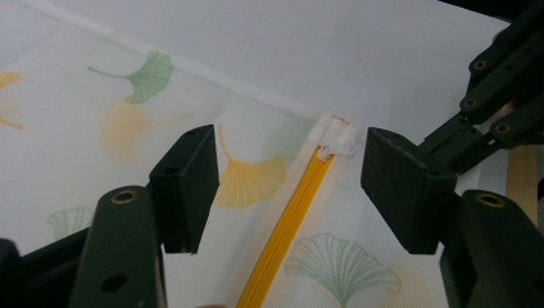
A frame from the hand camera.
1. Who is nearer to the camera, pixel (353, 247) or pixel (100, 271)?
pixel (100, 271)
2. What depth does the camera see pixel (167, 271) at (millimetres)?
138
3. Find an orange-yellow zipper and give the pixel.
(291, 222)
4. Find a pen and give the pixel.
Not in this picture.
